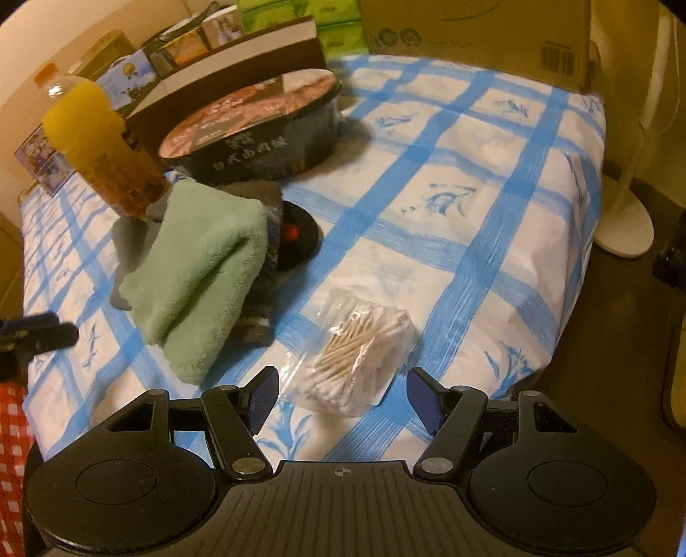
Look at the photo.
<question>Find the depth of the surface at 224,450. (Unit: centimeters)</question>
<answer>Roughly 6.2cm.</answer>
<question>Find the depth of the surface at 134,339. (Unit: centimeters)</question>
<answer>Roughly 27.2cm.</answer>
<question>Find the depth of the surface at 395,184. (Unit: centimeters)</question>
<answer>Roughly 28.9cm.</answer>
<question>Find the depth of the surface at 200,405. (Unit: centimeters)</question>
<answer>Roughly 8.5cm.</answer>
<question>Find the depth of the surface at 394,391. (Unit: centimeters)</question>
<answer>Roughly 19.2cm.</answer>
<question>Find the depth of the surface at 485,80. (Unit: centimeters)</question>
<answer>Roughly 36.4cm.</answer>
